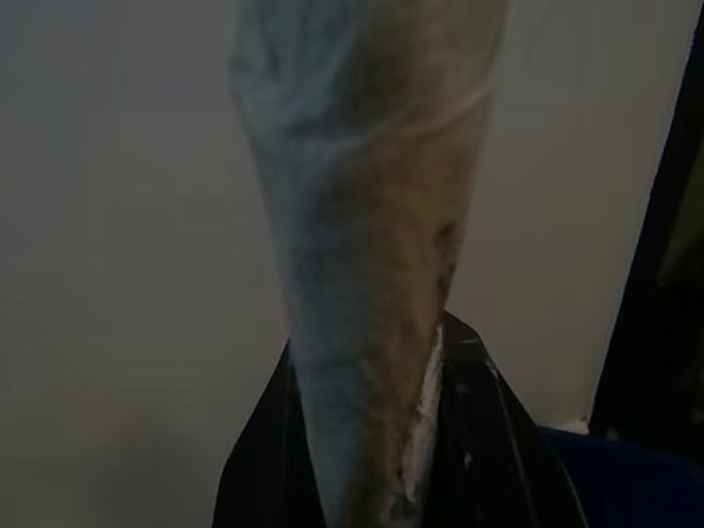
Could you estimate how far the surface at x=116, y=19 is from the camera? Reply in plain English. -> 29.7cm, roughly.
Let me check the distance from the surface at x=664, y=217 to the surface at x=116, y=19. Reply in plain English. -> It comes to 42.1cm.
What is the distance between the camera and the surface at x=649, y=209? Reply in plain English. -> Somewhere near 51.9cm.
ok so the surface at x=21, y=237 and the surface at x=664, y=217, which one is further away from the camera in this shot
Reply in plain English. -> The surface at x=664, y=217 is farther.
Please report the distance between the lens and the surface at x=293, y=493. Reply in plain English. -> About 6.4cm from the camera.
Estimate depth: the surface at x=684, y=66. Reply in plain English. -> Maybe 43.8cm.
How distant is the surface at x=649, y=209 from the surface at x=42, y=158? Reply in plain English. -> Straight line: 43.0cm.
